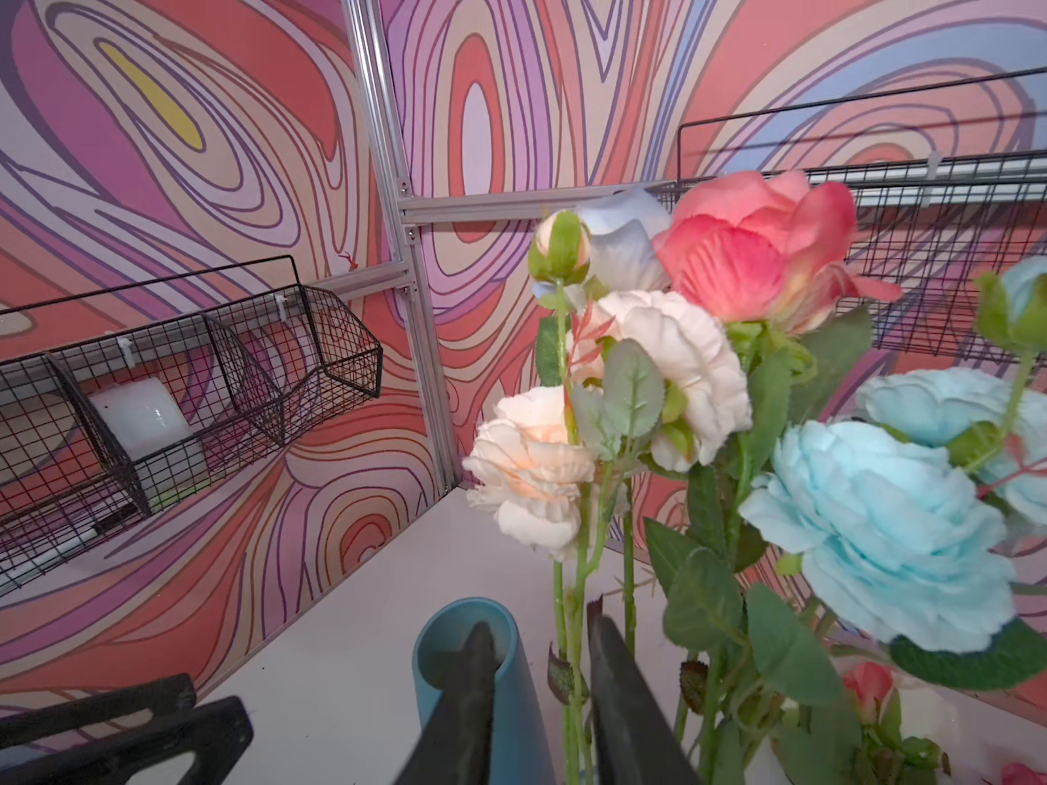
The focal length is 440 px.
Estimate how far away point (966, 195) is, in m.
0.32
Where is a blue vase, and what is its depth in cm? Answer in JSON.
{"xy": [519, 742], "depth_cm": 28.8}
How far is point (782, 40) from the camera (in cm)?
38.6
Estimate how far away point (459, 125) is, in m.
0.59
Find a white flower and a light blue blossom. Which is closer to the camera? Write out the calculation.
White flower: pixel (528, 467), depth ~ 16.0 cm
Light blue blossom: pixel (864, 502), depth ~ 13.1 cm
Comparison: 13.1 < 16.0
Closer: light blue blossom
